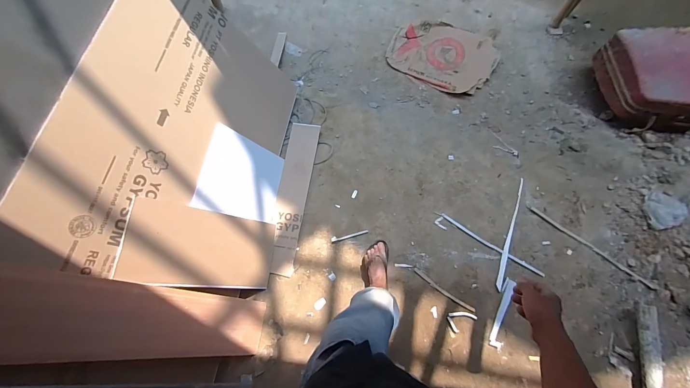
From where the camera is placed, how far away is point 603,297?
1343 mm

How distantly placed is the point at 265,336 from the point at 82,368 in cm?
62.2

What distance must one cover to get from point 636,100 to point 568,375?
6.036ft

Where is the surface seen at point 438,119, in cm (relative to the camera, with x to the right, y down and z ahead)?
(56.7, -45.0, 187.0)

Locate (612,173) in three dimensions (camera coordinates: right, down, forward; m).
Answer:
(1.366, -0.102, 1.572)

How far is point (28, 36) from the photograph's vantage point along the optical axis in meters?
0.814

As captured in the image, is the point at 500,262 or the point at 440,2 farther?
the point at 440,2

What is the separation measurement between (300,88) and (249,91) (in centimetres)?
47.9

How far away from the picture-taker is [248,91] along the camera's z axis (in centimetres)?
153.7

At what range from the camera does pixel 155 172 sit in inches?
44.88

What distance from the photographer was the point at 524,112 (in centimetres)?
185.3

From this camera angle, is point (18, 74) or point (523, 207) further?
point (523, 207)

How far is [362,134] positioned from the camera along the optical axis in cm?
173.7

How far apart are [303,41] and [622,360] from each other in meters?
2.416

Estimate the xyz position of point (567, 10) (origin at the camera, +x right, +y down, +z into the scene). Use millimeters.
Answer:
(1404, -1157, 1946)

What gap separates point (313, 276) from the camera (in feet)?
4.724

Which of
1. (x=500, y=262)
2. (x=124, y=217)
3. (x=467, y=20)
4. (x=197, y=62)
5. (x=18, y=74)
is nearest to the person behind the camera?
(x=18, y=74)

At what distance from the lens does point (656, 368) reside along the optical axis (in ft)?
3.849

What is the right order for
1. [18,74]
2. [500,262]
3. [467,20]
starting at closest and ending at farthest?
[18,74] < [500,262] < [467,20]

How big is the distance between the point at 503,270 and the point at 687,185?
108.4 centimetres

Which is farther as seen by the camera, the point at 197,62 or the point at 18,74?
the point at 197,62

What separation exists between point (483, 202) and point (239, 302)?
4.036 feet

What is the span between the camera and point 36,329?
87.1 cm
